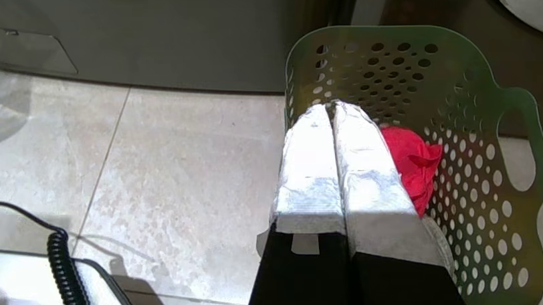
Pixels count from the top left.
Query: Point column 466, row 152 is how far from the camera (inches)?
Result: ~22.9 inches
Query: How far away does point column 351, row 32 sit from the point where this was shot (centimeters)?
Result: ~57.0 centimeters
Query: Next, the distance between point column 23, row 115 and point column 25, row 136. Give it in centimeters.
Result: ~4.7 centimeters
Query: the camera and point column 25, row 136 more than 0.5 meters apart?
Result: yes
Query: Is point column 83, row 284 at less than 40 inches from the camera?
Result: yes
